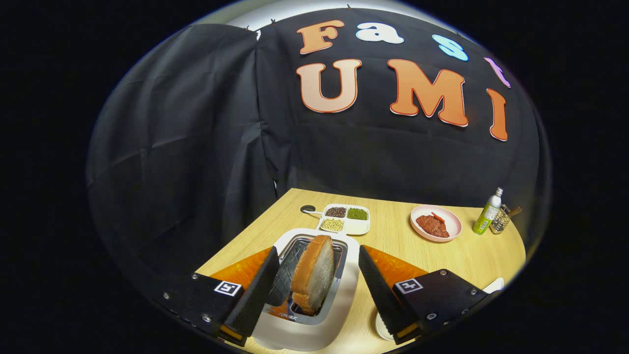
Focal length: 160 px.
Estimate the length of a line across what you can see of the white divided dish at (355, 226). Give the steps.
Physical span ≈ 16.0 cm
Edges: (321, 216), (370, 222)
Span in the image = √((370 − 321)² + (222 − 216)²) = 49 px
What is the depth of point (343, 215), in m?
0.528
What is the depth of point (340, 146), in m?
0.764
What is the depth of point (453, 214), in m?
0.446
